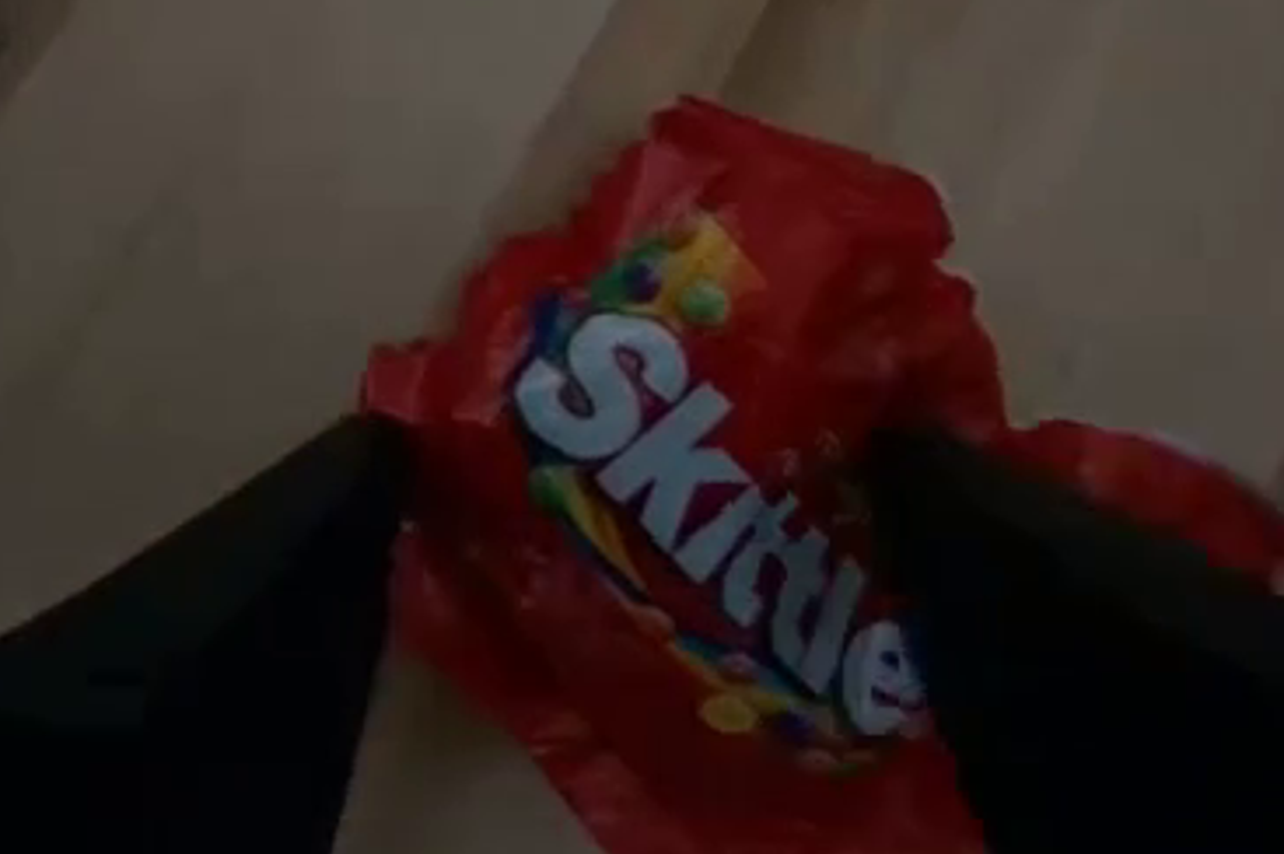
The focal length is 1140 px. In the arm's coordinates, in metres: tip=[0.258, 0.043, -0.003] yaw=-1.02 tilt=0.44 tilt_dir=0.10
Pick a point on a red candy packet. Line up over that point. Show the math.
Red candy packet: at (718, 327)
Spot straight below the gripper: (648, 481)
Offset right in the picture ≈ 0.001 m
Offset up in the picture ≈ 0.015 m
Picture right, in the arm's axes = (cos(yaw), sin(yaw)) = (cos(-1.02), sin(-1.02)) = (0.523, -0.852)
Picture up, in the arm's axes = (-sin(yaw), cos(yaw)) = (0.852, 0.523)
Move = offset right · picture right + offset up · picture up = 0.001 · (0.523, -0.852) + 0.015 · (0.852, 0.523) = (0.013, 0.007) m
Goal = tip + move = (0.258, 0.043) + (0.013, 0.007) = (0.271, 0.050) m
Length of the move = √(0.013² + 0.007²) = 0.015 m
Lined up to begin with (within 0.02 m)? 0.015 < 0.02, so yes
